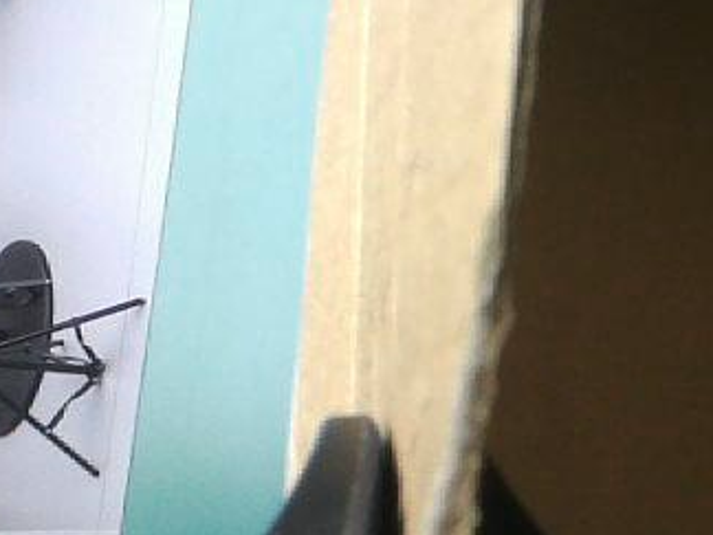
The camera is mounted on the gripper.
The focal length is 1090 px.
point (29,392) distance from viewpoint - 2.59 m
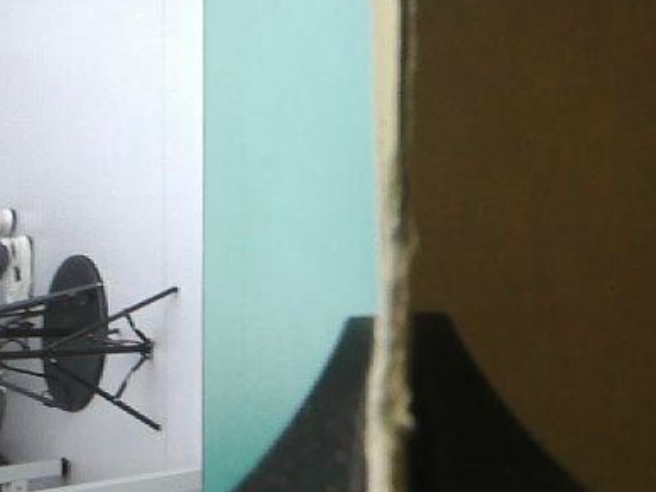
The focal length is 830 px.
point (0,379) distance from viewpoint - 3.29 m
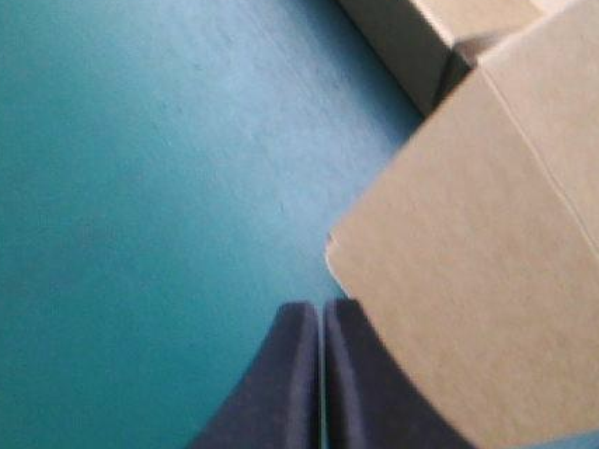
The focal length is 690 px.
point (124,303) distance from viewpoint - 0.36 m
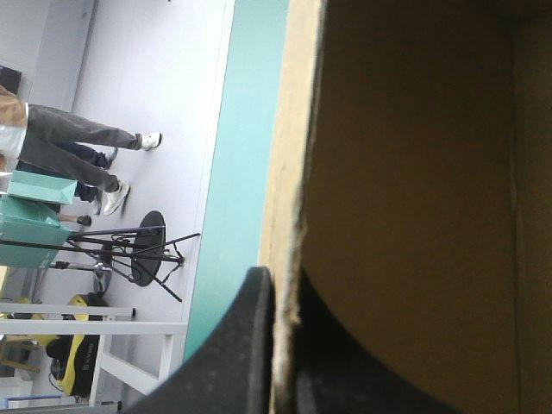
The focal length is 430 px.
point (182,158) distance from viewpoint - 2.85 m
